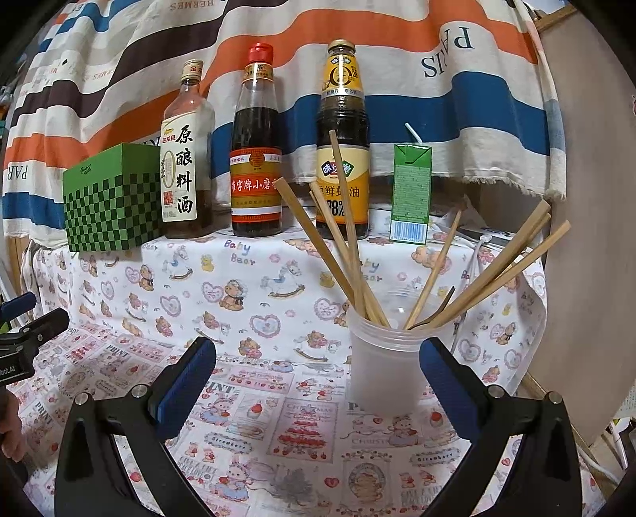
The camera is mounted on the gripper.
How far does the camera sit from the surface at <186, 146>? -> It's 239 mm away.
Straight-line distance, the surface at <159, 283> to the surface at <186, 146>? -> 175 mm or so.
How far is the surface at <204, 445> from where the picture was taken? -> 152 mm or so.
Is the surface at <225, 461> nearer to the point the photo was taken from than the surface at <384, 243>? (yes/no) -> Yes
